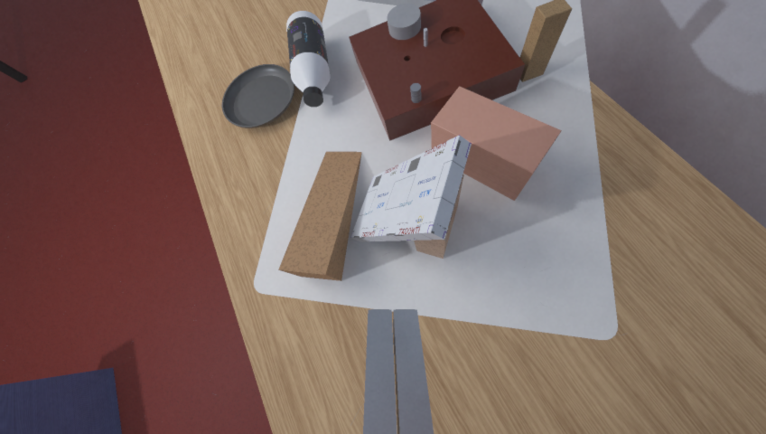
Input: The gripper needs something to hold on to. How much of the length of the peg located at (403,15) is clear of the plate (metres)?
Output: 0.020 metres
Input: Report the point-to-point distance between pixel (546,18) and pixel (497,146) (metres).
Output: 0.169 metres
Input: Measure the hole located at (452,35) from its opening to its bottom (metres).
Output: 0.007 metres
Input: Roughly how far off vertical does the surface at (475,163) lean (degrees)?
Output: 0°
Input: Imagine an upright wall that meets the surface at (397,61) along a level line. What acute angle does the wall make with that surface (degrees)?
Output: 90°
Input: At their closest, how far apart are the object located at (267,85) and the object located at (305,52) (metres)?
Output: 0.007 metres
